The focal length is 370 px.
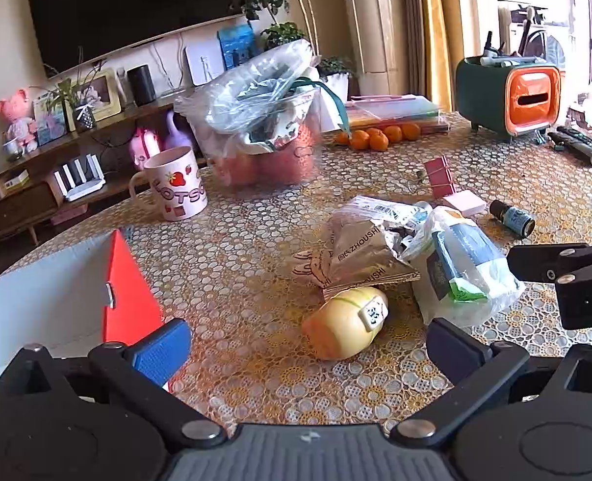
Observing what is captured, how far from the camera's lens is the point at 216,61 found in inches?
72.71

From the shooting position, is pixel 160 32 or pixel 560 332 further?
pixel 160 32

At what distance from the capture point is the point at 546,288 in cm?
29.6

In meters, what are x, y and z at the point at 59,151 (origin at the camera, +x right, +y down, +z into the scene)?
(-1.281, -0.470, 1.645)

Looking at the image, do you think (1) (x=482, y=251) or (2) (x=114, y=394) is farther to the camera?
(1) (x=482, y=251)

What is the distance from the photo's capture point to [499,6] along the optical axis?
140.9 cm

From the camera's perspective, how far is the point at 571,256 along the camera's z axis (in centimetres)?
11.6

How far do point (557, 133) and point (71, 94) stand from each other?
6.778ft

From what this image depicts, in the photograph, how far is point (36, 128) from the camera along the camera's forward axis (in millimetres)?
1648

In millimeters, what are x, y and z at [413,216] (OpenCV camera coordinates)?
(130, -26, 395)

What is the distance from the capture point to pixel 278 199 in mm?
544

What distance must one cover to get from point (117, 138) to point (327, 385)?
201.6cm

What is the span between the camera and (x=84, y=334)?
353mm

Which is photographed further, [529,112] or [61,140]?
[61,140]

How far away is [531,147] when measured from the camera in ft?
1.826

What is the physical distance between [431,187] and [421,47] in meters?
1.448

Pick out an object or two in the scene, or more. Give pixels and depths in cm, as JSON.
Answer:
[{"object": "yellow toy bottle", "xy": [346, 321], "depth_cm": 26.4}, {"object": "foil snack bag", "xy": [365, 258], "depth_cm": 31.9}, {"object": "small dark bottle", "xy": [512, 217], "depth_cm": 36.8}, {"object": "tissue pack", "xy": [465, 272], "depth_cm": 27.4}, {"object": "open red box", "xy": [68, 299], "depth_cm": 32.8}]

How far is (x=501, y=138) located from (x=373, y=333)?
21.61 inches
